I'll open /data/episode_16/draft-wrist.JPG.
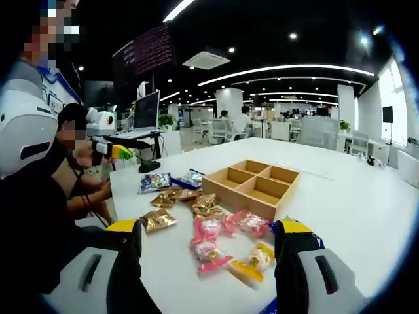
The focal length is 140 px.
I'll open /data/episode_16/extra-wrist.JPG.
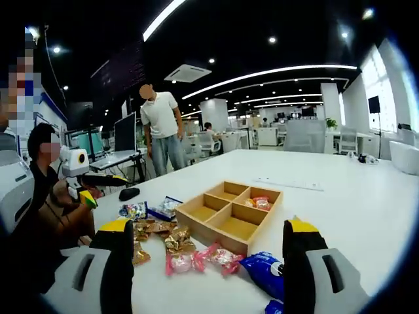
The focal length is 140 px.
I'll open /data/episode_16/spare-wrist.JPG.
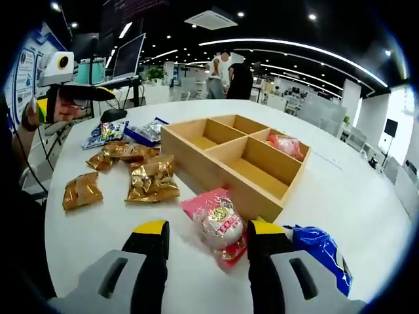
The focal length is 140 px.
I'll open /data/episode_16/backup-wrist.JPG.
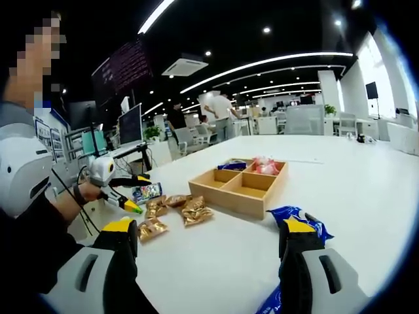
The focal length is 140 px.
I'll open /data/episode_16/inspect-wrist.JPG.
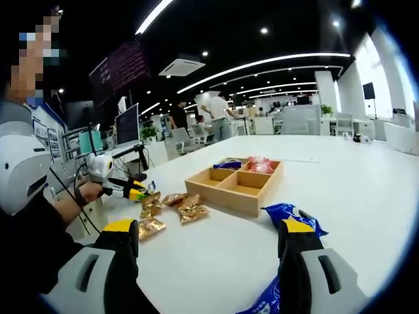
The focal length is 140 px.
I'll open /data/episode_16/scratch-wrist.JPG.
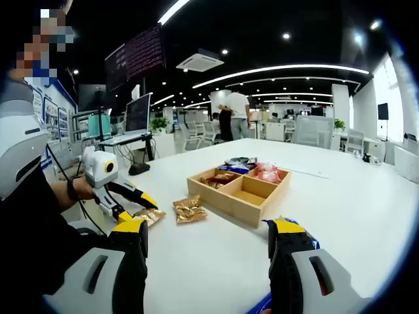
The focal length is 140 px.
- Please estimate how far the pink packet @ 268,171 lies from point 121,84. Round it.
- Approx. 40 inches
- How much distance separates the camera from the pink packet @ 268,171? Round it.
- Approx. 13 inches
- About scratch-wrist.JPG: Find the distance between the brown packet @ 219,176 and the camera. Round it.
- Approx. 14 inches
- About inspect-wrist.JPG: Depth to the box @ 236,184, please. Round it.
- Approx. 15 inches
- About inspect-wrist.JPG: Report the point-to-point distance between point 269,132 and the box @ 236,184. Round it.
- Approx. 211 inches
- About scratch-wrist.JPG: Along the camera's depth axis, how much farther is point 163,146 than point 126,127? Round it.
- Approx. 46 inches
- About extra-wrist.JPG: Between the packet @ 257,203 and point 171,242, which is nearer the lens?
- Point 171,242
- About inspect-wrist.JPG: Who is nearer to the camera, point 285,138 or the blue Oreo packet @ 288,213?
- The blue Oreo packet @ 288,213
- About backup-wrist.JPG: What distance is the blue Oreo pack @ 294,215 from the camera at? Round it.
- Approx. 7 inches
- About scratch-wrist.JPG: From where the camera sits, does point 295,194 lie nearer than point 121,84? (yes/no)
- Yes
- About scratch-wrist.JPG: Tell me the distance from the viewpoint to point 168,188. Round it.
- Approx. 16 inches
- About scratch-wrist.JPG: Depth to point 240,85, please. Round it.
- Approx. 196 inches
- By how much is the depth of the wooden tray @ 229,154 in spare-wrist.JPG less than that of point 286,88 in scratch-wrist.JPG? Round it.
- 180 inches
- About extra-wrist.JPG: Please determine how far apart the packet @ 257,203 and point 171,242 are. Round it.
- Approx. 9 inches
